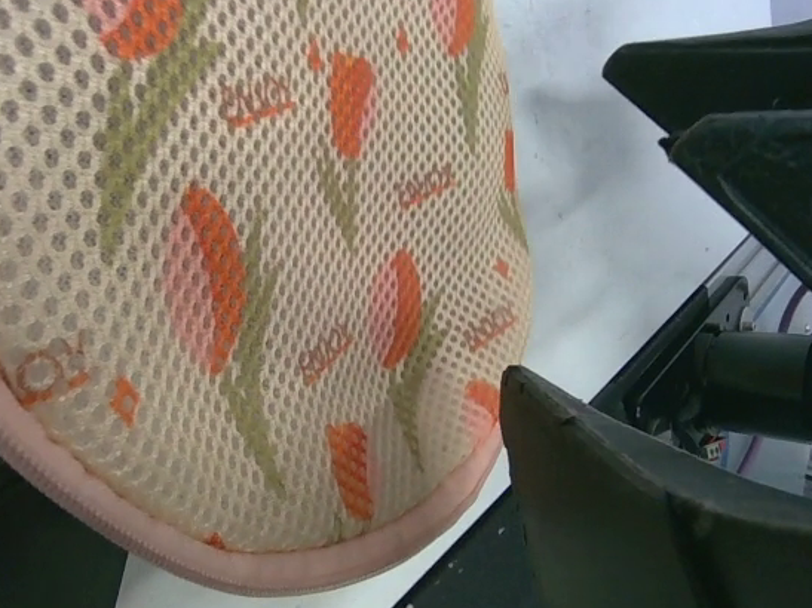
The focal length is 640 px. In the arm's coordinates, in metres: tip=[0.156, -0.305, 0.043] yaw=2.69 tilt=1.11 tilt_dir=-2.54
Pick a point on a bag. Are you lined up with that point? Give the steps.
Bag: at (146, 177)
Where the gripper would land if lowered straight down: (323, 376)
Gap right in the picture ~ -0.055 m
Gap up in the picture ~ 0.034 m
Picture right, in the arm's axes = (cos(yaw), sin(yaw)) = (cos(2.69), sin(2.69)) = (-0.900, 0.436)
Picture up, in the arm's axes = (-sin(yaw), cos(yaw)) = (-0.436, -0.900)
Move = gap right * picture right + gap up * picture up = -0.055 * (-0.900, 0.436) + 0.034 * (-0.436, -0.900) = (0.035, -0.055) m
Goal = tip + move = (0.156, -0.305) + (0.035, -0.055) = (0.191, -0.360) m
Distance to move = sqrt(0.035**2 + (-0.055)**2) = 0.065 m
Lined up (within 0.02 m)? 0.065 >= 0.02, so no
